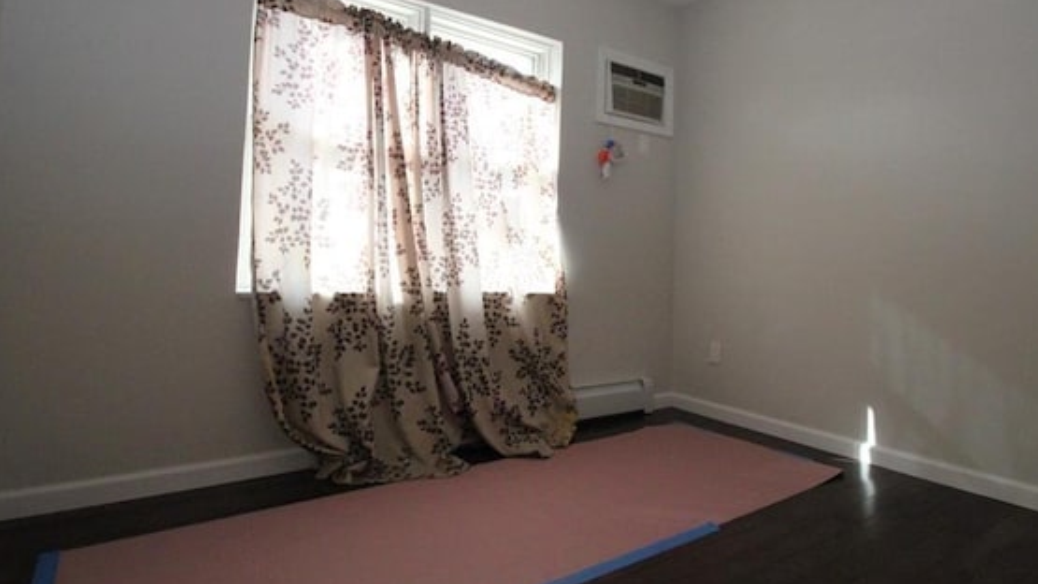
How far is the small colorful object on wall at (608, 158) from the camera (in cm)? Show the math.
Opposite edges: (621, 144), (599, 175)
Actual size ≈ 21.5 cm
Apparent size = √((621 − 599)² + (175 − 144)²) = 38 px
Focal length ≈ 570 px
Distance = focal length × actual size / apparent size = 570 × 21.5 / 38 = 322.5 cm
